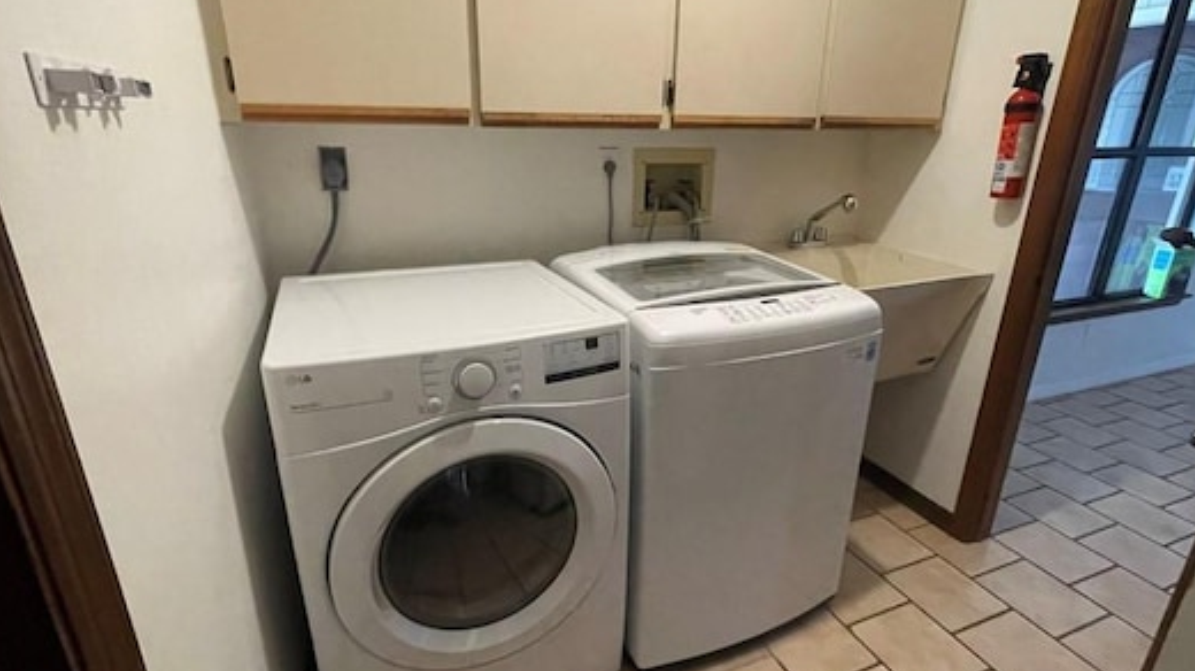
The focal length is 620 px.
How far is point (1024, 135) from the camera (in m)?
1.64
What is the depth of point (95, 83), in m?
0.58
